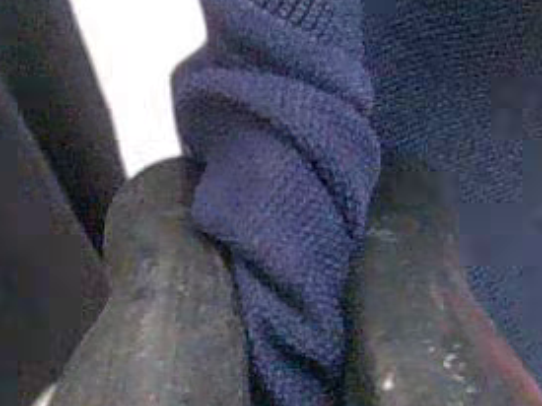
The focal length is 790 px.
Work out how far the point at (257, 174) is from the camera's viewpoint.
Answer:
About 2.7 in from the camera.
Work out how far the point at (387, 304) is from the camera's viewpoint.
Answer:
About 2.5 in from the camera.
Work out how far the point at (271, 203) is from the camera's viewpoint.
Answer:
About 2.7 in from the camera.
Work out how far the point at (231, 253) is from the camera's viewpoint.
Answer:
About 2.7 in from the camera.
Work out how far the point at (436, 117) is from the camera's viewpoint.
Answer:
About 4.1 in from the camera.
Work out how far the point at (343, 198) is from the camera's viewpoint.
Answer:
About 2.7 in from the camera.
